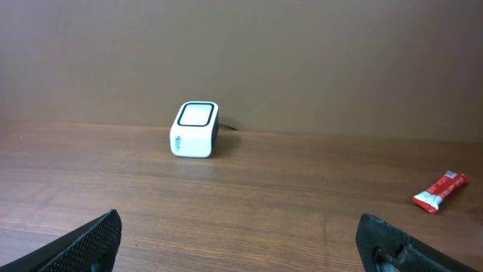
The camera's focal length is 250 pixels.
- Would moving the gripper 100 mm in its pointing direction leave it still before the red packet at pixel x=428, y=199?
- yep
- What side-to-side motion aligns the claw with the red packet at pixel x=428, y=199, in mm?
- right by 288 mm
